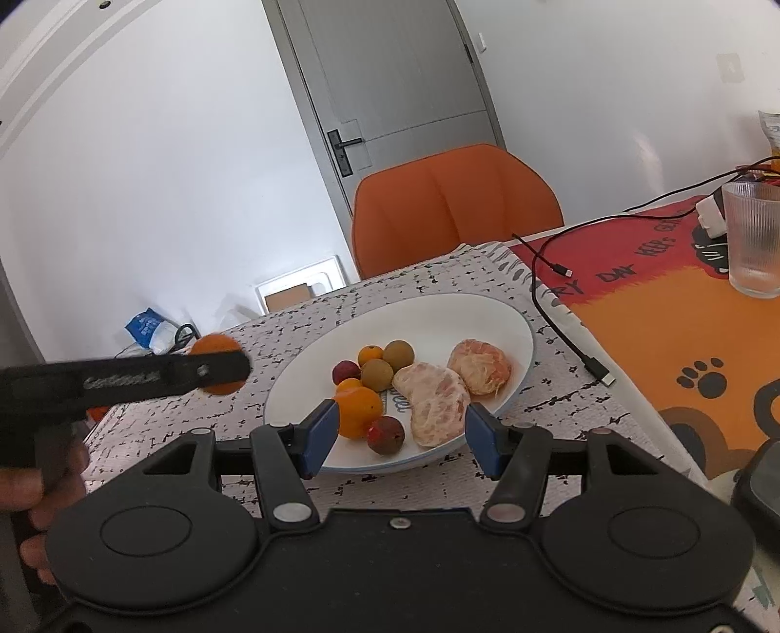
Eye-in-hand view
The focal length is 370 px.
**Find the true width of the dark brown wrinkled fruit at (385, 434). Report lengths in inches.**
1 in

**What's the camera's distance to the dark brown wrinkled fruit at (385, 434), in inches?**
9 in

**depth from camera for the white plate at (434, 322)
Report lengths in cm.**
33 cm

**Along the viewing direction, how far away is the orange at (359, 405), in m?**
0.24 m

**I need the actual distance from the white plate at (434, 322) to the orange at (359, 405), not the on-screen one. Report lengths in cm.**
12 cm

